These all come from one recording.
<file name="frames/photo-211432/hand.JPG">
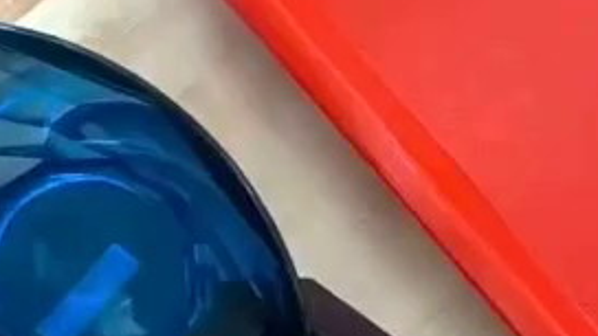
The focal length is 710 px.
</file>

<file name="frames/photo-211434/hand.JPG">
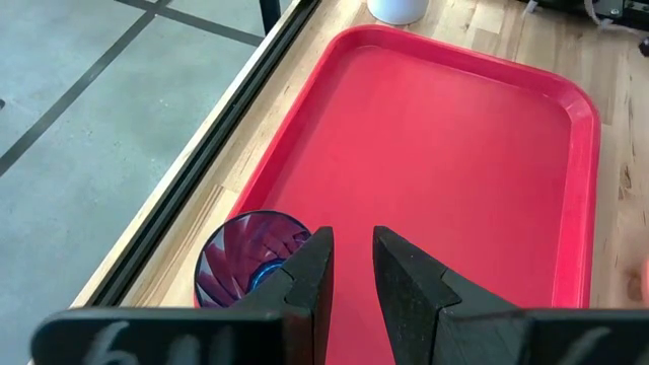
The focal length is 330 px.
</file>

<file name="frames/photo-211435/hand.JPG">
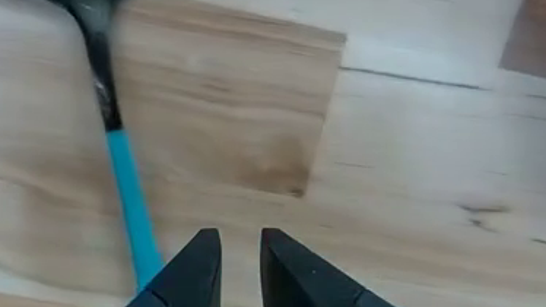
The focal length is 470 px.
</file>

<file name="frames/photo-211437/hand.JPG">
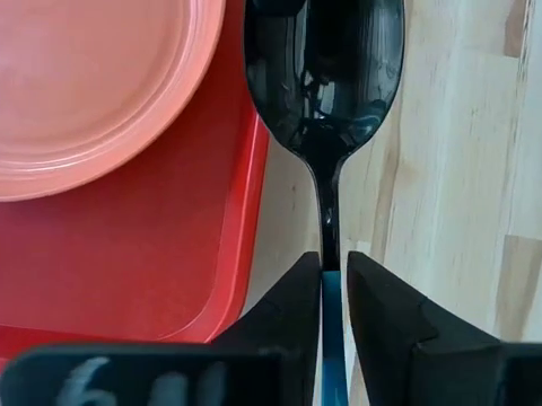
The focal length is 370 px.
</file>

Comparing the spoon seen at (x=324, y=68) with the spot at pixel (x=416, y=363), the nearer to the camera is the spot at pixel (x=416, y=363).
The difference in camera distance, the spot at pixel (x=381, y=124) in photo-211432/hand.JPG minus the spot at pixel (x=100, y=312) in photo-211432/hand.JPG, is 66 millimetres.
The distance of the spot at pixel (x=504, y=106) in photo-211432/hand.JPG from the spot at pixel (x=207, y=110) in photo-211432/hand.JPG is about 82 millimetres.
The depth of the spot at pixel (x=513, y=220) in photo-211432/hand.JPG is 205 millimetres.
